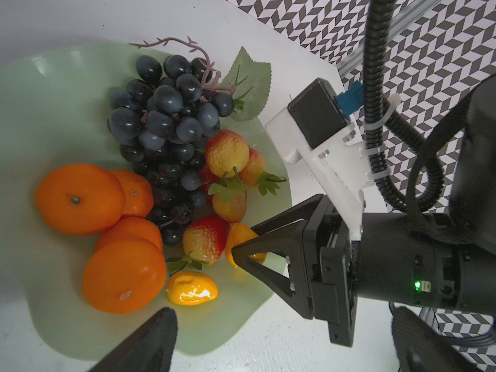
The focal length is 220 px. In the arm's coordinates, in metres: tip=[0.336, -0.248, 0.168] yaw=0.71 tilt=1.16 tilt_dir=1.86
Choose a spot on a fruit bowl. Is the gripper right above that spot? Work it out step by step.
Fruit bowl: pixel (43, 130)
Spot straight below the gripper: (156, 316)
Offset right in the image ≈ -0.105 m
Offset up in the image ≈ 0.091 m
Image right, in the arm's axes = (cos(yaw), sin(yaw)) = (cos(0.71), sin(0.71)) = (0.758, 0.652)
Image up, in the arm's axes = (-sin(yaw), cos(yaw)) = (-0.652, 0.758)
Move = offset right × image right + offset up × image up = -0.105 × (0.758, 0.652) + 0.091 × (-0.652, 0.758) = (-0.139, 0.001) m
New position = tip + move = (0.336, -0.248) + (-0.139, 0.001) = (0.197, -0.247) m
Length of the move = √((-0.139)² + 0.001²) = 0.139 m
Lined up (within 0.02 m)? 0.139 ≥ 0.02, so no
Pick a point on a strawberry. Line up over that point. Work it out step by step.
Strawberry: pixel (227, 148)
Spot straight below the gripper: (156, 316)
Offset right in the image ≈ 0.003 m
Offset up in the image ≈ 0.115 m
Image right, in the arm's axes = (cos(yaw), sin(yaw)) = (cos(0.71), sin(0.71)) = (0.758, 0.652)
Image up, in the arm's axes = (-sin(yaw), cos(yaw)) = (-0.652, 0.758)
Move = offset right × image right + offset up × image up = 0.003 × (0.758, 0.652) + 0.115 × (-0.652, 0.758) = (-0.073, 0.089) m
New position = tip + move = (0.336, -0.248) + (-0.073, 0.089) = (0.263, -0.159) m
Length of the move = √((-0.073)² + 0.089²) = 0.115 m
Lined up before the move (within 0.02 m)? 0.115 ≥ 0.02, so no
